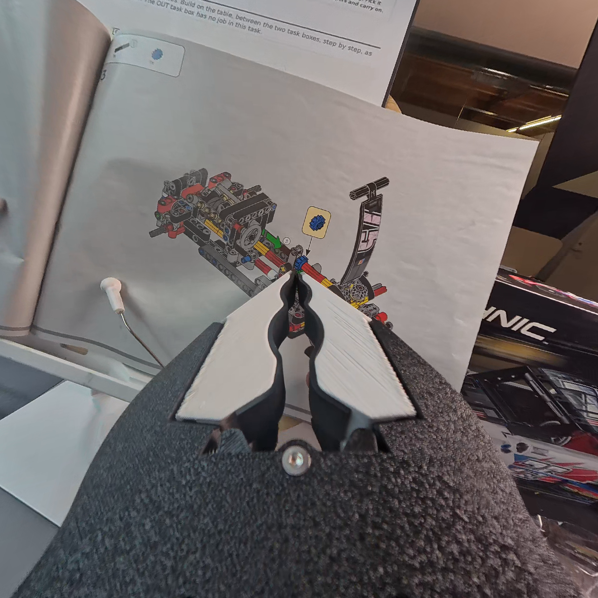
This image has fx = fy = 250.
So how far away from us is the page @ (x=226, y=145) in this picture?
around 14.6 cm
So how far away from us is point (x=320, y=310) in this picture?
around 10.3 cm
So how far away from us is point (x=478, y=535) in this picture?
around 4.2 cm
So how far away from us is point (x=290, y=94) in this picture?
around 14.4 cm
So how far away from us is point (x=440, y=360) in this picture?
around 14.1 cm
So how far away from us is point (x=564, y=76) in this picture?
around 252.8 cm
